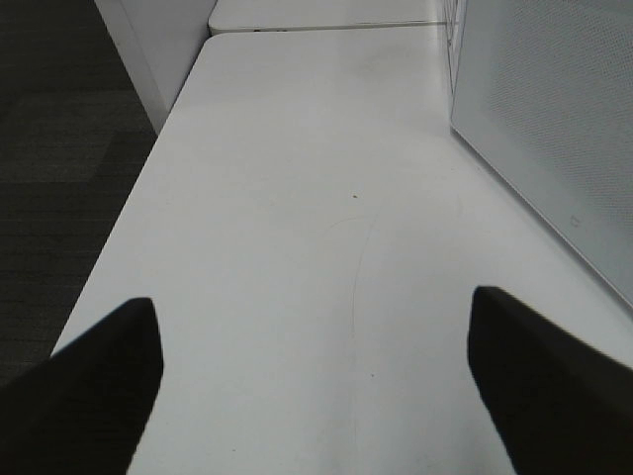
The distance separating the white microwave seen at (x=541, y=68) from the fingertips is 13.2 in.
